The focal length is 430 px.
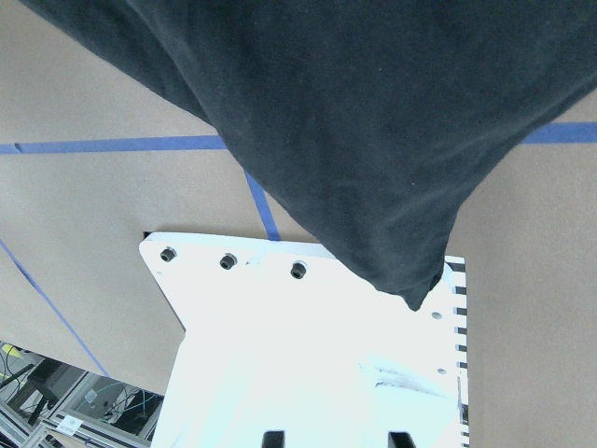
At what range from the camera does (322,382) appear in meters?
0.320

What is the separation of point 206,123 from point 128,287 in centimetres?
25.6

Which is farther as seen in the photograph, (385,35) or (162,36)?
(162,36)

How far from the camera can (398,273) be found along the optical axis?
0.798ft

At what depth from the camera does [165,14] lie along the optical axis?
207mm

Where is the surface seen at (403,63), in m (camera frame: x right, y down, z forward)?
(0.045, -0.069, 0.189)

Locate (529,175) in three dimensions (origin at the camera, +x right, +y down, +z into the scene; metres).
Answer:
(0.112, -0.023, 0.210)

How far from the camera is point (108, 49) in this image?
9.79 inches

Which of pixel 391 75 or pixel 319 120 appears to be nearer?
pixel 391 75

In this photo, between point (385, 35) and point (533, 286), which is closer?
point (385, 35)

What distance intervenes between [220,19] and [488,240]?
182mm

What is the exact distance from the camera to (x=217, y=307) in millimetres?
348

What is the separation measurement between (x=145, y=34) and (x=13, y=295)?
1.794 feet

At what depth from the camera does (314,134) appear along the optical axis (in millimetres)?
226

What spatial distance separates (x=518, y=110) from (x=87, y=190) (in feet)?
1.109

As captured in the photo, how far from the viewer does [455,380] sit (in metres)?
0.308

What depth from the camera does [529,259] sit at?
239 mm

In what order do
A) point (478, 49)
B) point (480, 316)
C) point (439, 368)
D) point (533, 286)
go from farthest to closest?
1. point (439, 368)
2. point (480, 316)
3. point (533, 286)
4. point (478, 49)

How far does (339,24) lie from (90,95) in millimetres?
196

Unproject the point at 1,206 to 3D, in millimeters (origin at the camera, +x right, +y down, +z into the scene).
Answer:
(-321, -17, 462)

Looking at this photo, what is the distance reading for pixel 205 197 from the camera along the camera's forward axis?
0.317m

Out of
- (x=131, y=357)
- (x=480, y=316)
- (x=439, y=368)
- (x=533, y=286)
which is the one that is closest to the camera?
(x=533, y=286)

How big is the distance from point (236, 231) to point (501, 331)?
19.6cm
